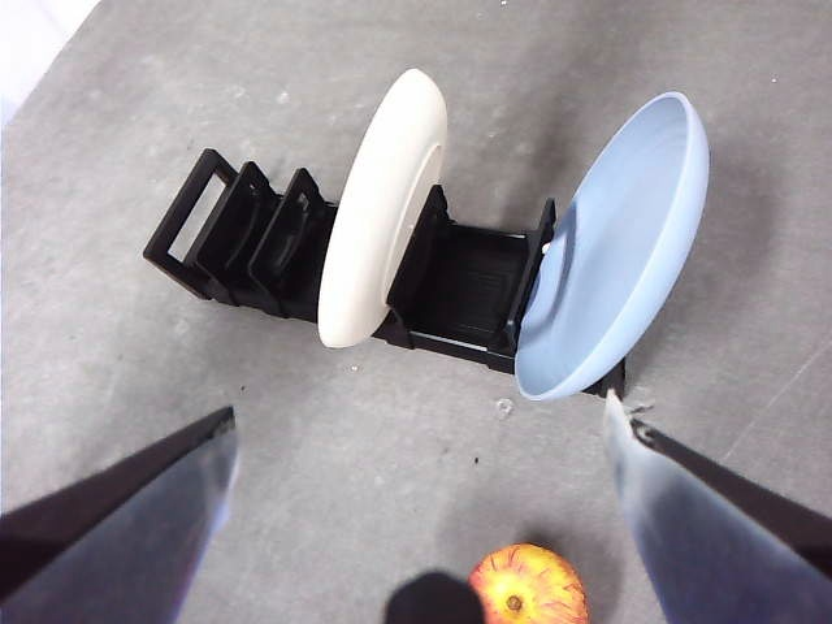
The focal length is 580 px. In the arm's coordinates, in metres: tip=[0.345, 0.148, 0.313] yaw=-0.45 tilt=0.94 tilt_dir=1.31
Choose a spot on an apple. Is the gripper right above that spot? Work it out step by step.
Apple: at (525, 586)
Where the gripper would land: (528, 567)
Offset right in the picture ≈ -0.002 m
Offset up in the picture ≈ -0.009 m
Picture right, in the arm's axes = (cos(yaw), sin(yaw)) = (cos(-0.45), sin(-0.45)) = (0.900, -0.435)
Picture up, in the arm's axes = (-sin(yaw), cos(yaw)) = (0.435, 0.900)
Move = offset right · picture right + offset up · picture up = -0.002 · (0.900, -0.435) + (-0.009) · (0.435, 0.900) = (-0.006, -0.007) m
Goal = tip + move = (0.345, 0.148) + (-0.006, -0.007) = (0.339, 0.141) m
Length of the move = √((-0.006)² + (-0.007)²) = 0.009 m
Lined up (within 0.02 m)? 0.009 < 0.02, so yes
